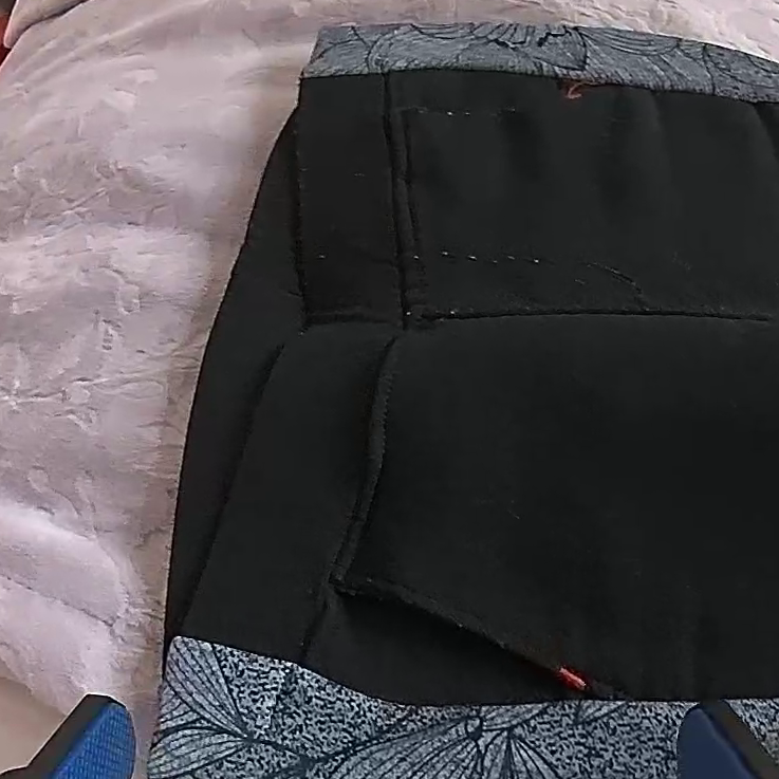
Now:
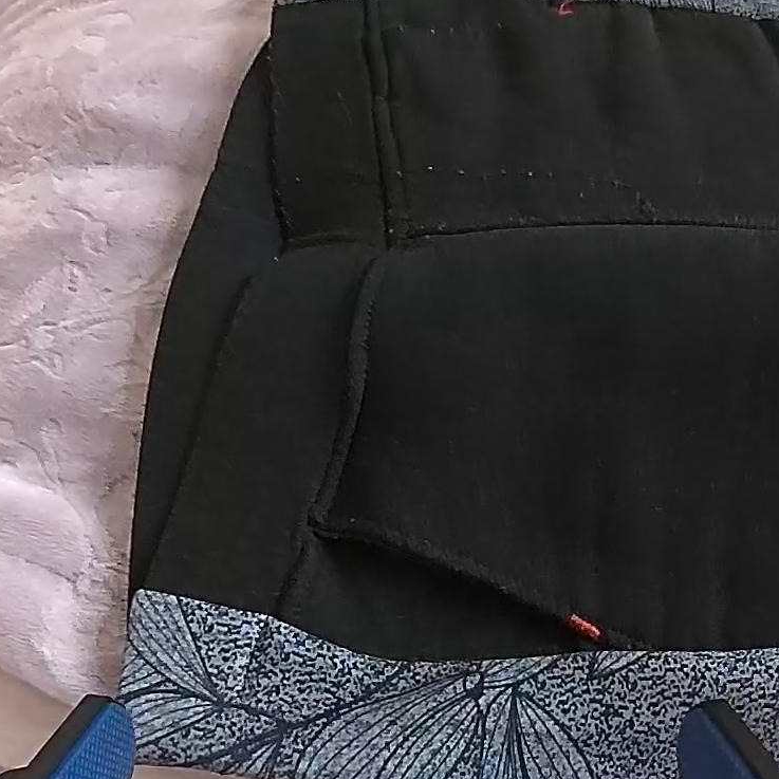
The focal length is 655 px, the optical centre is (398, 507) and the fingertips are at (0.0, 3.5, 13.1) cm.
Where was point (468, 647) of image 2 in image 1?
[468, 694]
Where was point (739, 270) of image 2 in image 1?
[722, 356]
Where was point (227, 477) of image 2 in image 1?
[257, 536]
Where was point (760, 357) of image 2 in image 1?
[736, 439]
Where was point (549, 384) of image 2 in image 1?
[546, 461]
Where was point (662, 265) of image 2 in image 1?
[651, 354]
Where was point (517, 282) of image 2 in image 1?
[521, 365]
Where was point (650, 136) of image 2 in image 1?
[647, 221]
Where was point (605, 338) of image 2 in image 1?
[597, 420]
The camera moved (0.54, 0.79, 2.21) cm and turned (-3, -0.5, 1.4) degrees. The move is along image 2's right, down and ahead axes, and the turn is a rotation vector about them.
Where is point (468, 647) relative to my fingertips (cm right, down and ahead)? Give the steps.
Match in image 1: (468, 694)
Lens distortion: too large to triangulate
Depth ≈ 15.9 cm
Right of the camera = (x − centre x) × depth / focal length = (468 − 398) × 15.9 / 655 = 1.7 cm
Down from the camera = (y − centre y) × depth / focal length = (647 − 507) × 15.9 / 655 = 3.4 cm
From the fingertips = (right, down, depth) − fingertips = (1.7, 3.4, 15.9) − (0.0, 3.5, 13.1) = (1.7, -0.1, 2.8) cm
Between the fingers? no
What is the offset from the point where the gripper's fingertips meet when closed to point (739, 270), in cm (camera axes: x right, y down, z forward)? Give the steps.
Match in image 1: (722, 356)
Lens distortion: too large to triangulate
Depth ≈ 15.4 cm
Right of the camera ≈ 9.4 cm
Down from the camera ≈ -6.5 cm
From the fingertips = (right, down, depth) − fingertips = (9.4, -6.5, 15.4) − (0.0, 3.5, 13.1) = (9.4, -10.0, 2.3) cm
Between the fingers? no
